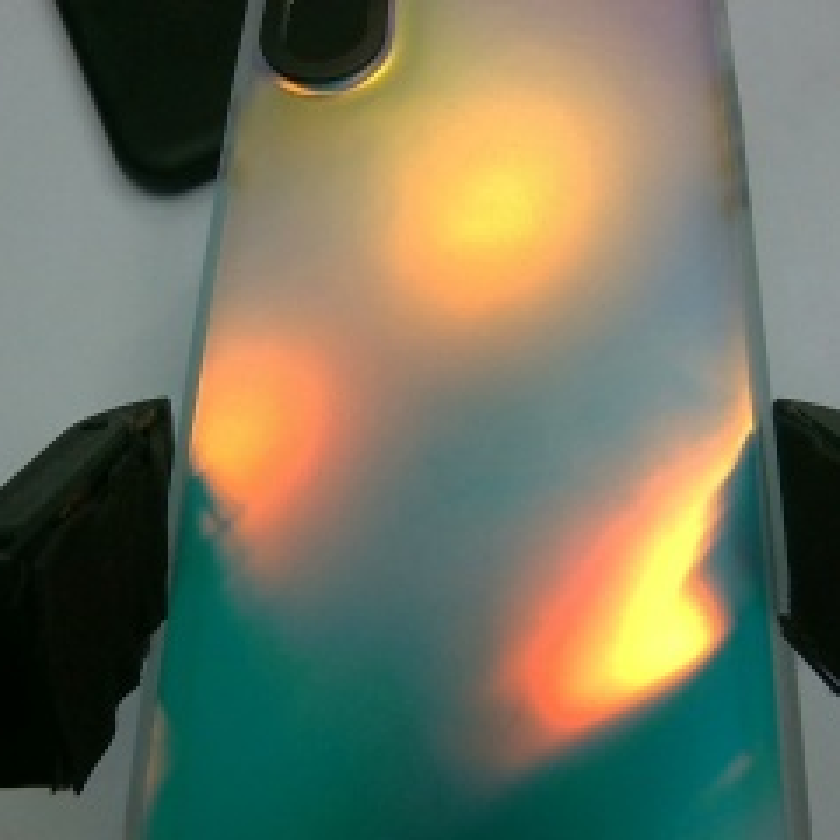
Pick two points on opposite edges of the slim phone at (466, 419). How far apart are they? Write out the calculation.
Physical size ≈ 6.6 cm
Edge pixels: (194, 419), (768, 419)
Size in pixels = 768 - 194 = 574 px
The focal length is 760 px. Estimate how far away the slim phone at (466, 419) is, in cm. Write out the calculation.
Distance = focal length · physical size / size in pixels = 760 · 6.6 / 574 = 8.7 cm
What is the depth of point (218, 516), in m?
0.09
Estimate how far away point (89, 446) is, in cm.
8.3
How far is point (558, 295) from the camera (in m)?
0.09
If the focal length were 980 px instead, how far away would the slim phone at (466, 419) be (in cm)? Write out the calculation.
Distance = focal length · physical size / size in pixels = 980 · 6.6 / 574 = 11.3 cm
